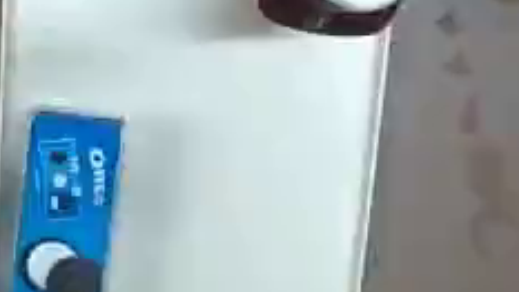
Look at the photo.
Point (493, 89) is 0 mm above the table.
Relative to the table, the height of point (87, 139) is 55 mm.
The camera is 606 mm above the table.
